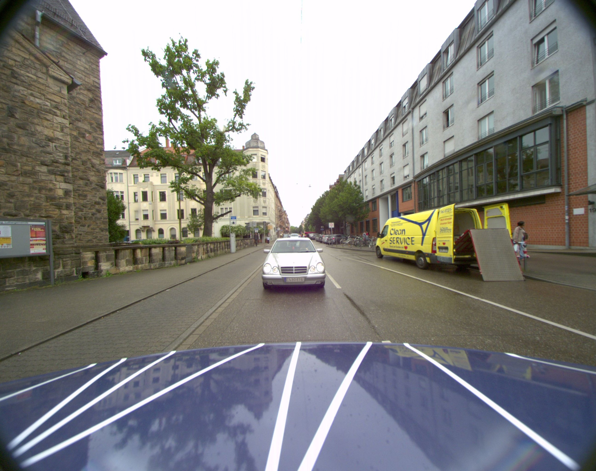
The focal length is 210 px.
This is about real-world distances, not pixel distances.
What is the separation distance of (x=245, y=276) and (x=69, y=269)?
5.64m

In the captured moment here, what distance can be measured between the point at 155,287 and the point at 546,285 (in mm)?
11895

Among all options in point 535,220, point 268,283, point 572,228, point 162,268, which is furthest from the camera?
point 535,220

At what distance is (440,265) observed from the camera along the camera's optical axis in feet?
25.9

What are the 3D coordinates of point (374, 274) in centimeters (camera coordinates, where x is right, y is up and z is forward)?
(306, -149, 843)

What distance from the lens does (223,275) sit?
881 cm

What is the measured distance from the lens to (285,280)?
5.28 m

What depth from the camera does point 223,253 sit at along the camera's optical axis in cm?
1680

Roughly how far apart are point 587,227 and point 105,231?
23591mm

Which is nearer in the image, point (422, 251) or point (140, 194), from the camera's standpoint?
point (422, 251)

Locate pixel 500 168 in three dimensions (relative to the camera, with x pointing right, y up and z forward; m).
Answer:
(16.48, 5.67, 17.10)

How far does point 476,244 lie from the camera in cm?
667

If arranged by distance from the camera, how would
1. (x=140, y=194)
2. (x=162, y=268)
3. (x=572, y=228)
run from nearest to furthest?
(x=162, y=268)
(x=572, y=228)
(x=140, y=194)

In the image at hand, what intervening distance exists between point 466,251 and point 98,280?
527 inches

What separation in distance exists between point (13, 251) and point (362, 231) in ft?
145

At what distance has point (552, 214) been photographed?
11.5 meters

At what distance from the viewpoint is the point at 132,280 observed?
7.73 m

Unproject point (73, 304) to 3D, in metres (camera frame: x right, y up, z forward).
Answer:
(-5.46, -1.62, 5.06)

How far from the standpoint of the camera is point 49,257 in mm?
6330

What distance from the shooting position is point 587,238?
10158 mm

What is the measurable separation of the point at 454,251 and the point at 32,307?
12280 mm

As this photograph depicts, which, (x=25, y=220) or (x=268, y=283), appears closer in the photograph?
(x=268, y=283)

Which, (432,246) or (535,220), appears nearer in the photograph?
(432,246)
